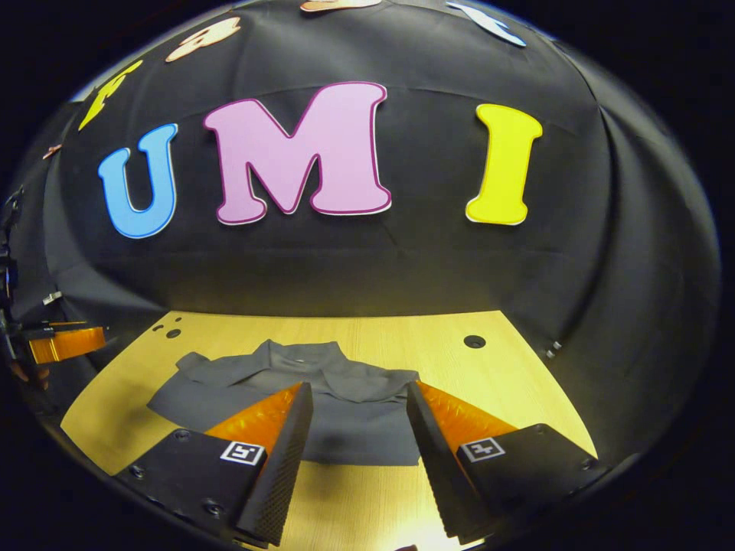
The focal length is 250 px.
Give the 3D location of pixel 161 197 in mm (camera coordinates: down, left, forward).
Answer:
(-209, 464, 385)

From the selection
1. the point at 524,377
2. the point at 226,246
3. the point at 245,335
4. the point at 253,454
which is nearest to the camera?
the point at 253,454

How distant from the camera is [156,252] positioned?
45.3 centimetres

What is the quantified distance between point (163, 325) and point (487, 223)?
0.98 m

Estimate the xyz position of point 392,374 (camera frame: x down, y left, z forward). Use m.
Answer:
(0.207, -0.048, 0.420)

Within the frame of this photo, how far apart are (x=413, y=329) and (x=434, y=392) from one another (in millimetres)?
491

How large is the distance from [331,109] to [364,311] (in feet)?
1.74

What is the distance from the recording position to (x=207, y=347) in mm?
517

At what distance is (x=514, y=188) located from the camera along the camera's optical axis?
1.455 ft

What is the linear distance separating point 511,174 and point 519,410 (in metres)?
0.53

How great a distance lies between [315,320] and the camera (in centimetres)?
64.5

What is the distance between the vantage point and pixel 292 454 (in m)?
0.07

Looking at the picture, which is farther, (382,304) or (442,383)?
(382,304)

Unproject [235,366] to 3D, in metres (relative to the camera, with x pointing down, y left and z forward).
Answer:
(0.229, 0.291, 0.455)

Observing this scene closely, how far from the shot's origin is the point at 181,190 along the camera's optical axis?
39.3 cm

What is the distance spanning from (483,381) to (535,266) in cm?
39.2

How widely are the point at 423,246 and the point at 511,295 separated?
0.35m

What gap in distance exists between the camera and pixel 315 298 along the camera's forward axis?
1.953ft

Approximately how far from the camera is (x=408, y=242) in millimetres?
513

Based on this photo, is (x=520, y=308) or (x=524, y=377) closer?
(x=524, y=377)

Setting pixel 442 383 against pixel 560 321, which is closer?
pixel 442 383

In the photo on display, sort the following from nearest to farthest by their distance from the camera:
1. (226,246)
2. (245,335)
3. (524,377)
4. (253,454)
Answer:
(253,454), (524,377), (226,246), (245,335)

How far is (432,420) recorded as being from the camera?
0.10m
